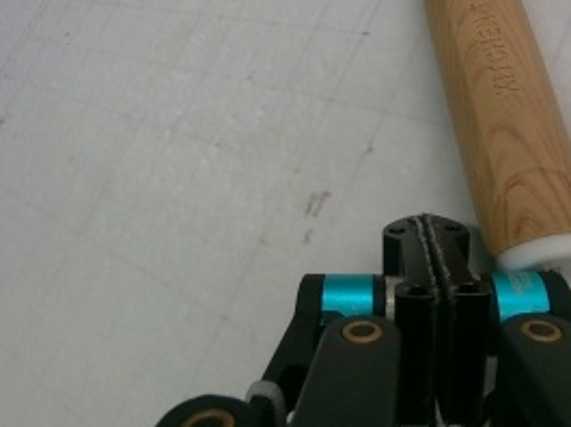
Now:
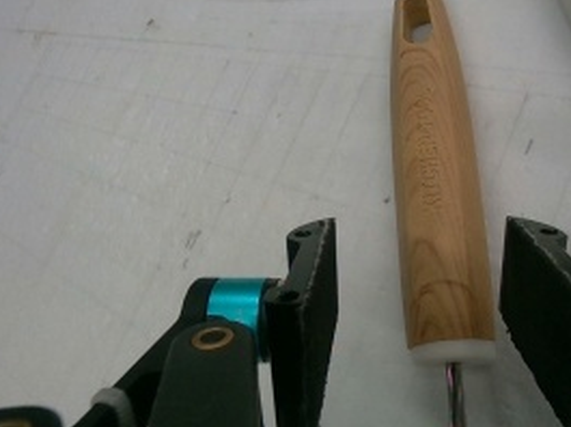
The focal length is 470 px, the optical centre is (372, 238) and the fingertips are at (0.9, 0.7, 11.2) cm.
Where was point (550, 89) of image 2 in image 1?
out of view
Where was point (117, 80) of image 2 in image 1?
[173, 0]
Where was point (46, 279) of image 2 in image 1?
[83, 253]
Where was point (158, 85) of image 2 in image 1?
[238, 3]
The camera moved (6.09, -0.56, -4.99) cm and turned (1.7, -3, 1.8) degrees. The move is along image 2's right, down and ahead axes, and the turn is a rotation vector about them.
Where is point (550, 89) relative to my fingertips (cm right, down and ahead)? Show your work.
In image 1: out of view, so can't triangulate
Estimated depth: about 13.7 cm
Right of the camera = (x - centre x) * depth / focal length = (550 - 372) * 13.7 / 470 = 5.2 cm
Down from the camera = (y - centre y) * depth / focal length = (89 - 238) * 13.7 / 470 = -4.3 cm
Offset = (right, down, depth) - fingertips = (5.2, -4.3, 13.7) - (0.9, 0.7, 11.2) = (4.3, -5.0, 2.5) cm
Between the fingers? no
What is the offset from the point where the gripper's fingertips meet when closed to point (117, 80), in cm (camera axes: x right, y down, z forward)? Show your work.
In image 1: (173, 0)
Lens distortion: small
With the camera's turn undone = (173, 0) rotated by (-1.7, 3, -1.8) degrees = (197, 28)
Parallax in x = 197 - 117 = 80 px
Pixels from centre = 197 - 372 = -175 px
Depth = (focal length * move right - pixels from centre * move ahead) / parallax = (470 * 6.09 - (-175) * (-4.99)) / 80 = (2862.3 - 873.25) / 80 = 1989.05 / 80 = 24.9 cm
Right of the camera = (x - centre x) * depth / focal length = (117 - 372) * 24.9 / 470 = -13.5 cm
Down from the camera = (y - centre y) * depth / focal length = (80 - 238) * 24.9 / 470 = -8.4 cm
Offset = (right, down, depth) - fingertips = (-13.5, -8.4, 24.9) - (0.9, 0.7, 11.2) = (-14.4, -9.1, 13.7) cm
Between the fingers? no
